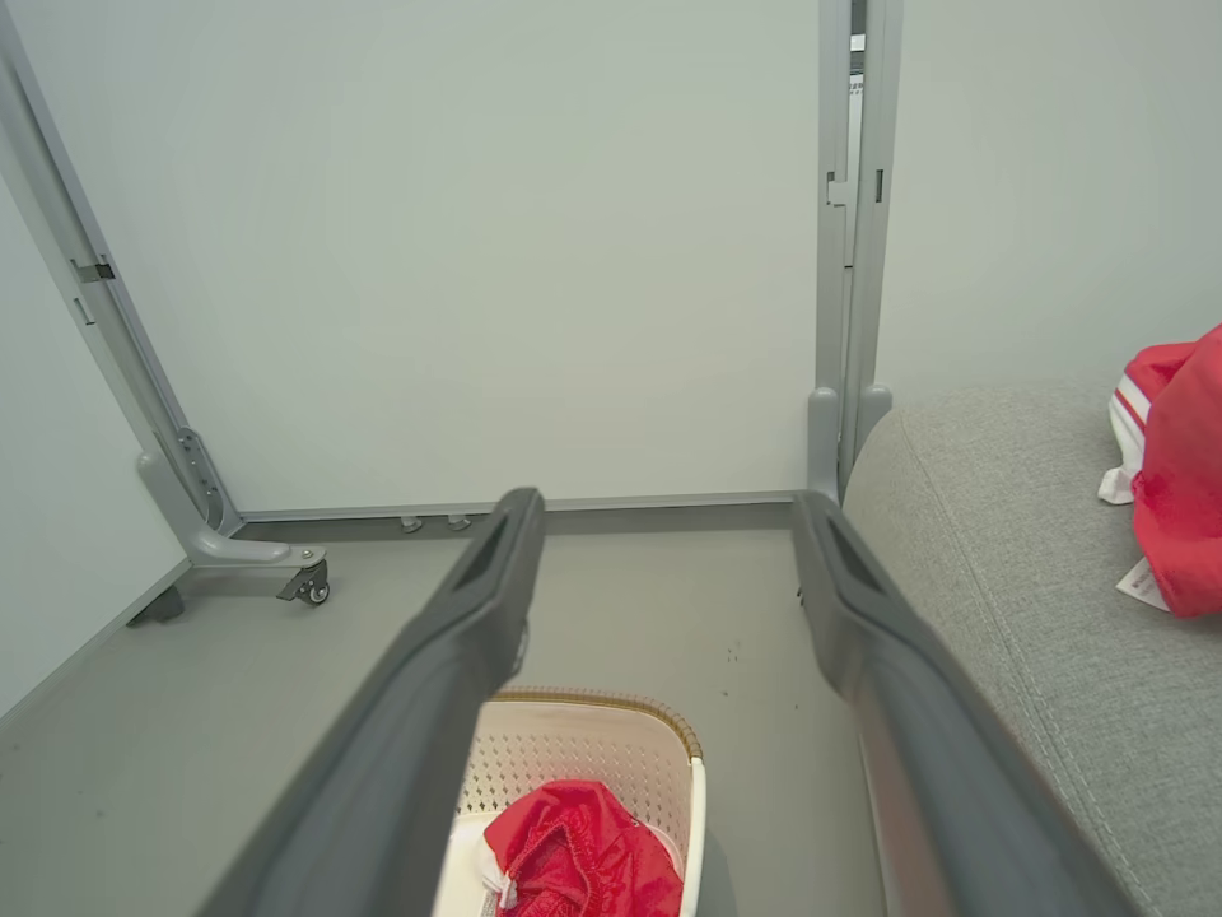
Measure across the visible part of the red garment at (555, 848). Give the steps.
Real size ≈ 14.8 cm
Edge pixels: (491, 848), (663, 848)
Size in pixels = 663 - 491 = 172 px
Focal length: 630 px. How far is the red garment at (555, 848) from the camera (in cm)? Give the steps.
Distance = focal length × real size / size in pixels = 630 × 14.8 / 172 = 54.2 cm
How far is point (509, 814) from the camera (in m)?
0.543
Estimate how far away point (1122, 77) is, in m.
0.626
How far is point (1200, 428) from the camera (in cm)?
29.7
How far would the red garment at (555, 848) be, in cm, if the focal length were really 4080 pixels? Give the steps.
Distance = focal length × real size / size in pixels = 4080 × 14.8 / 172 = 351.1 cm
